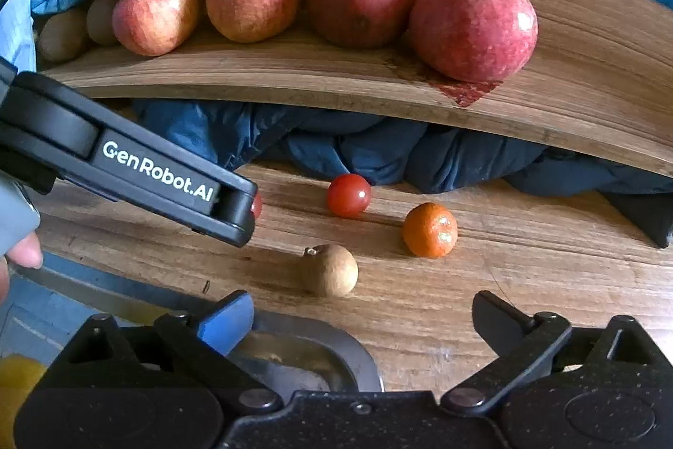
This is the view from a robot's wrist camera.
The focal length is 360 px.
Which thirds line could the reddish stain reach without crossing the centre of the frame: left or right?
right

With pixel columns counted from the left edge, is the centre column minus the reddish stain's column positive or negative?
negative

